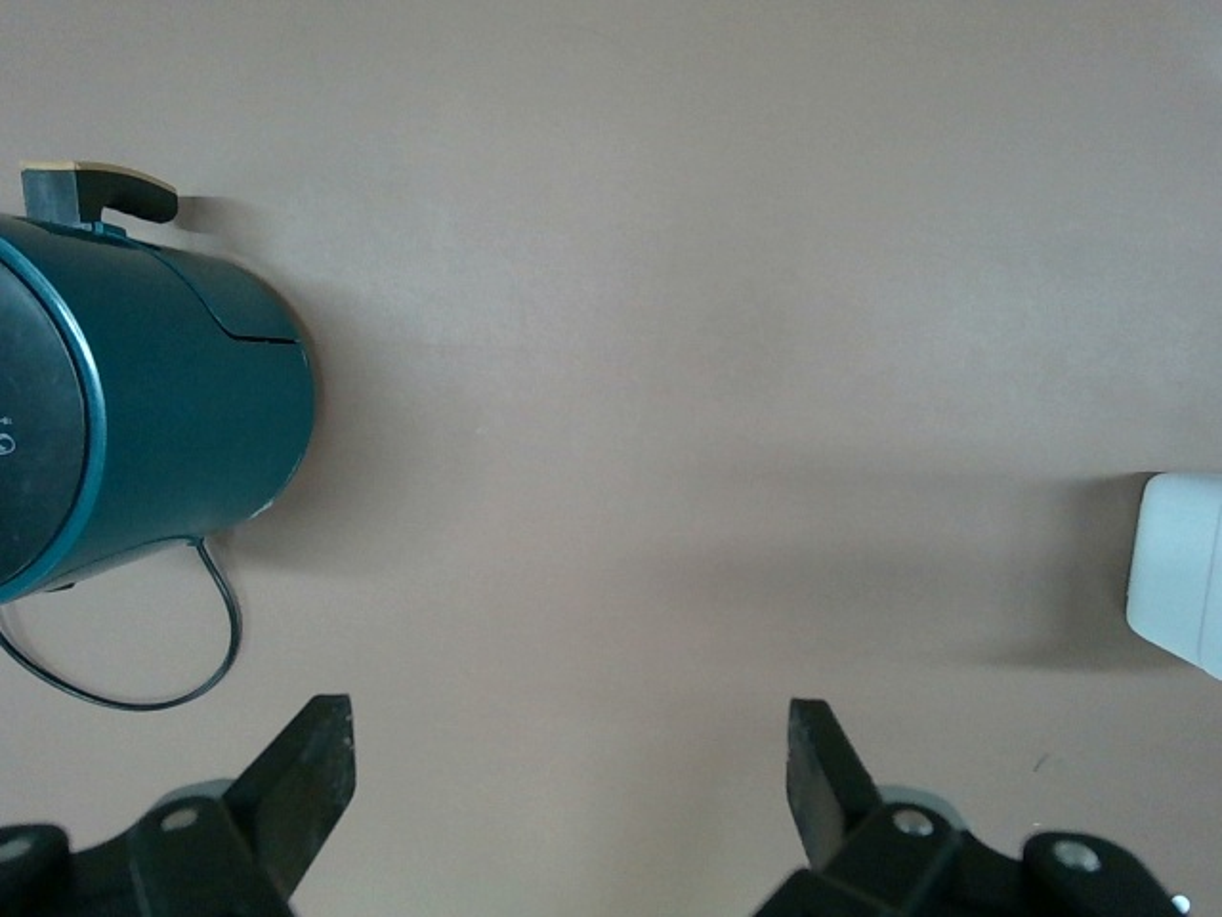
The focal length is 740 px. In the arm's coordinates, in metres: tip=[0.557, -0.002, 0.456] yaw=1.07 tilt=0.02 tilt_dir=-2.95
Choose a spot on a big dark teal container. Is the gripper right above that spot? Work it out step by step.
Big dark teal container: at (159, 390)
Spot straight below the gripper: (612, 499)
Error right in the image ≈ -0.251 m
Error up in the image ≈ 0.092 m
Image right, in the arm's axes = (cos(yaw), sin(yaw)) = (cos(1.07), sin(1.07)) = (0.480, 0.877)
Image up, in the arm's axes = (-sin(yaw), cos(yaw)) = (-0.877, 0.480)
Move = error right × image right + error up × image up = -0.251 × (0.480, 0.877) + 0.092 × (-0.877, 0.480) = (-0.201, -0.176) m
New position = tip + move = (0.557, -0.002) + (-0.201, -0.176) = (0.356, -0.178) m
Distance to move = √((-0.201)² + (-0.176)²) = 0.267 m
Lined up (within 0.02 m)? 0.267 ≥ 0.02, so no
